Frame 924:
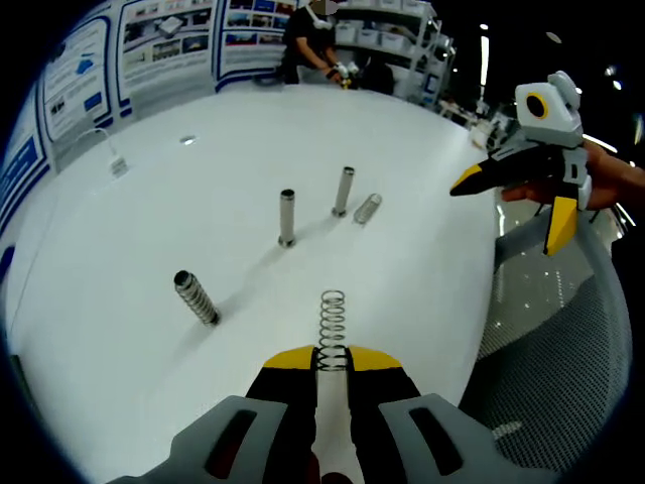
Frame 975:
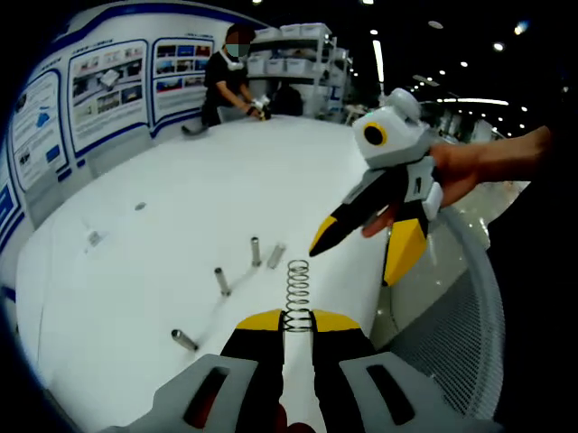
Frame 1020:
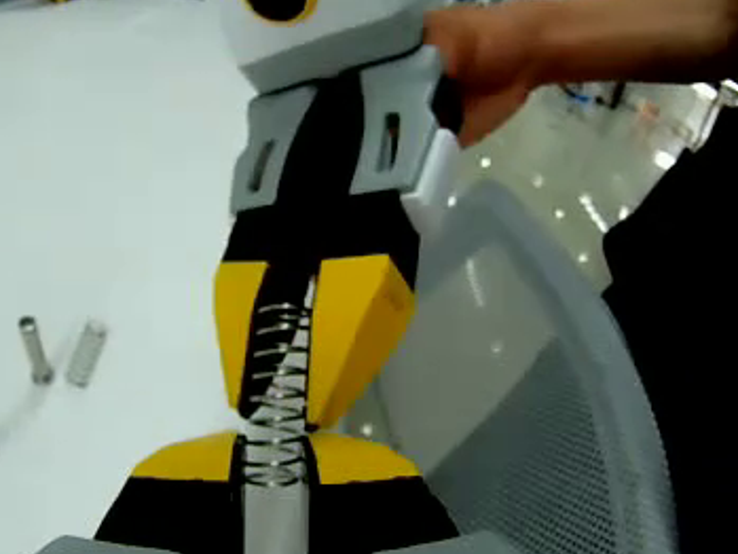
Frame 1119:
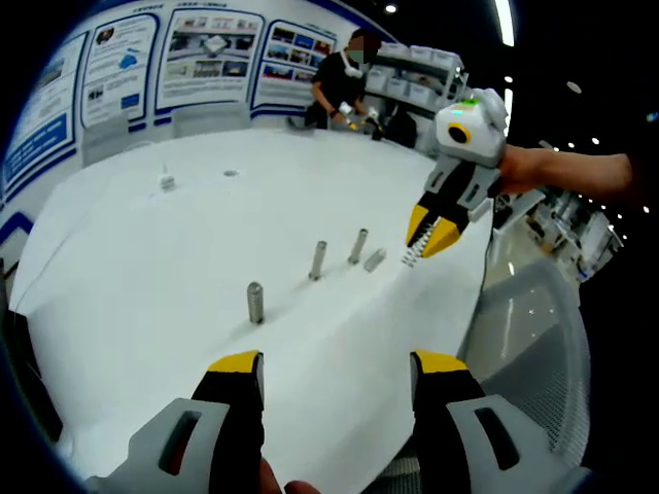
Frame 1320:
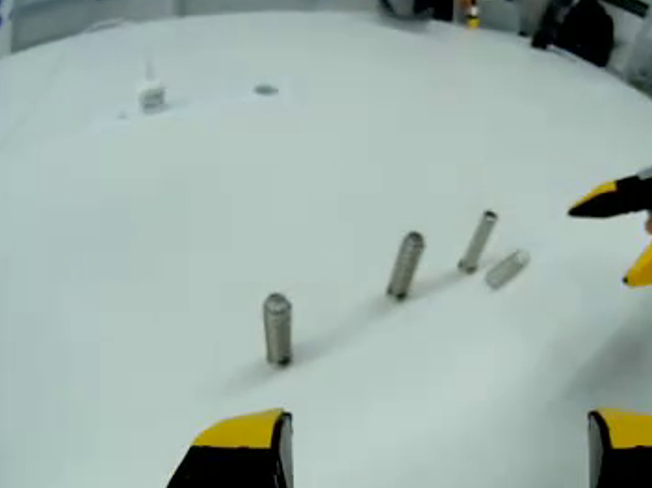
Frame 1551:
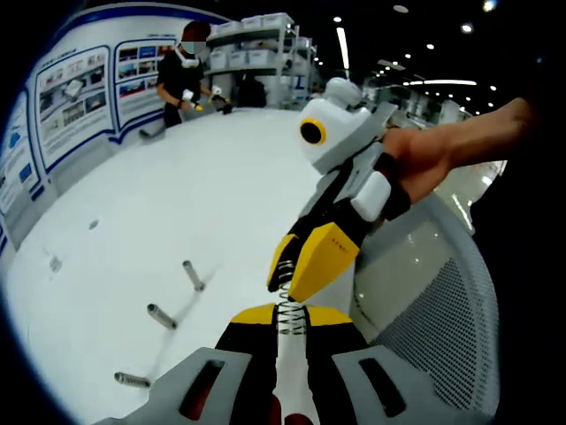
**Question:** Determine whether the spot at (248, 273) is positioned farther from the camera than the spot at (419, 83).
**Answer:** No.

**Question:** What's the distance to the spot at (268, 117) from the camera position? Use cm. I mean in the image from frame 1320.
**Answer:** 47.8 cm.

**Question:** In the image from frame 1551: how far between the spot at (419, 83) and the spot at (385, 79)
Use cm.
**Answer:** 128.0 cm.

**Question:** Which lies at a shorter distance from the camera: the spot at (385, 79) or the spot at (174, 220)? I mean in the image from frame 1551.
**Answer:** The spot at (174, 220).

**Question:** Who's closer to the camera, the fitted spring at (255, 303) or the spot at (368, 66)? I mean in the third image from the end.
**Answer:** The fitted spring at (255, 303).

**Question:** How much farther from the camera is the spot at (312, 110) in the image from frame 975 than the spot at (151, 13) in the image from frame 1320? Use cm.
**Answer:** 47.5 cm.

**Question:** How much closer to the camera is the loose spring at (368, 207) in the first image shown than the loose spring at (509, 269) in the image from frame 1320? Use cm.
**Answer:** 6.2 cm.

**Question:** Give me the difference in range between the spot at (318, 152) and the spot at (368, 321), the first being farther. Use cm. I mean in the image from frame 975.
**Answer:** 56.7 cm.

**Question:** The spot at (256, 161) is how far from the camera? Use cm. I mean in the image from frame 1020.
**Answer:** 16.0 cm.

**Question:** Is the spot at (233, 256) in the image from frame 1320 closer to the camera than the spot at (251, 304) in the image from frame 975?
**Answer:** No.

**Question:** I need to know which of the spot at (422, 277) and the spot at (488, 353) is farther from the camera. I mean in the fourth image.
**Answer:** The spot at (422, 277).

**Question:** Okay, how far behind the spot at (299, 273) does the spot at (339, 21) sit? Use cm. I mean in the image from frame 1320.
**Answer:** 68.0 cm.

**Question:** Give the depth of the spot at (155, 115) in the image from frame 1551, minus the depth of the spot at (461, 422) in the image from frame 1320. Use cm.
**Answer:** 150.1 cm.

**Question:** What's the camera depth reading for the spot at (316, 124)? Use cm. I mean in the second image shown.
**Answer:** 141.9 cm.

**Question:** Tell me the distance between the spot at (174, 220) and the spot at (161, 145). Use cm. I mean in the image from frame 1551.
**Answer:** 63.7 cm.

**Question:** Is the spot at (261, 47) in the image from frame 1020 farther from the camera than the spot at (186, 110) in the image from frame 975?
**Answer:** No.

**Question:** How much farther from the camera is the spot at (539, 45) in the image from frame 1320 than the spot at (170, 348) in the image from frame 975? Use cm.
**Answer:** 110.9 cm.

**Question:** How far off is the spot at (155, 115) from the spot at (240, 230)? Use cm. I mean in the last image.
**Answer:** 250.3 cm.

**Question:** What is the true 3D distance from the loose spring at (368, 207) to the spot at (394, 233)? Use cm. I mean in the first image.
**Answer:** 4.4 cm.

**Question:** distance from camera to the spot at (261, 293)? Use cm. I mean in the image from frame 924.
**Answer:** 16.7 cm.

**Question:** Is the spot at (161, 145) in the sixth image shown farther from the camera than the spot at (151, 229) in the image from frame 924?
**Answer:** Yes.

